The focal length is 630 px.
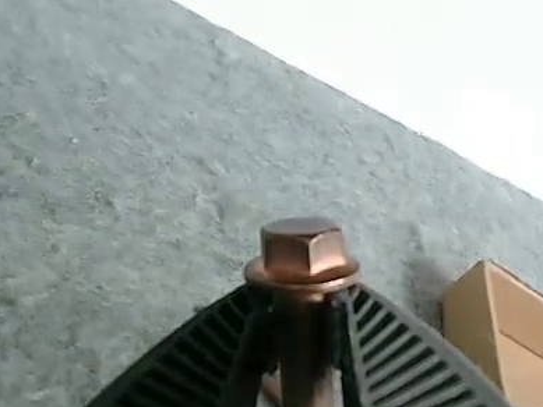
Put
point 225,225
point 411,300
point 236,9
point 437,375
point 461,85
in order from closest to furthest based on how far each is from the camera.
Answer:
point 437,375 < point 225,225 < point 411,300 < point 236,9 < point 461,85

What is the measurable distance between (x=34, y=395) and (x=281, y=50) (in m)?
0.34

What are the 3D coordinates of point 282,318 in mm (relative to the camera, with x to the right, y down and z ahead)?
(2, 21, 113)

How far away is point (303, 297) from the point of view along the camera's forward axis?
11.1cm

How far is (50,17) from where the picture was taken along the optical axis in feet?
1.28

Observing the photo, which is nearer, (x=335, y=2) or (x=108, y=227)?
(x=108, y=227)

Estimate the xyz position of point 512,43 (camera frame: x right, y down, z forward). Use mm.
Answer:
(201, -133, 514)

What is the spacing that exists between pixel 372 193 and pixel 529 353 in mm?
161

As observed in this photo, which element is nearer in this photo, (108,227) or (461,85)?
(108,227)

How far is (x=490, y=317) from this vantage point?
36.7 cm

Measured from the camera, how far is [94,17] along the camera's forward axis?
0.42 metres

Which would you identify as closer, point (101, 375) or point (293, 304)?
point (293, 304)

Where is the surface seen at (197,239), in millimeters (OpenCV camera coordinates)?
(-39, 19, 332)

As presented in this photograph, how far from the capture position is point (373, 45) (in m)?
0.50

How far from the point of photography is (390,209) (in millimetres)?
479

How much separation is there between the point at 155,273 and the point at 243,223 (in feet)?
0.26

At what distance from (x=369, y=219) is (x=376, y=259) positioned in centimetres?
4.2

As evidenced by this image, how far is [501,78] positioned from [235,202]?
0.977 feet

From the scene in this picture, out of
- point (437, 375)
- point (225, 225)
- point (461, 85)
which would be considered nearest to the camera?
point (437, 375)

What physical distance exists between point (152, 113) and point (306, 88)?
0.19 metres

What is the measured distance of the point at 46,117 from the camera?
32.8 centimetres

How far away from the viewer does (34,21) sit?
377 mm

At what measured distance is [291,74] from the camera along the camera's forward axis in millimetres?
534
